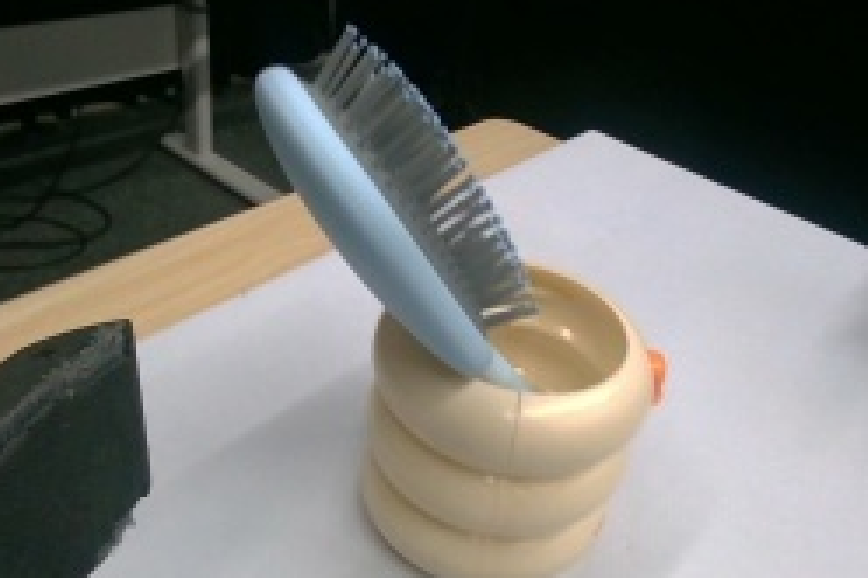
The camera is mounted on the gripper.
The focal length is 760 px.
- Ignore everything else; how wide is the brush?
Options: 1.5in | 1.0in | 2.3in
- 1.5in
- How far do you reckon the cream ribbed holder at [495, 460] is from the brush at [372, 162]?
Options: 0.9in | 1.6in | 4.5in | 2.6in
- 4.5in
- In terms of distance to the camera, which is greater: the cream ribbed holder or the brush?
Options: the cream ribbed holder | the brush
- the cream ribbed holder
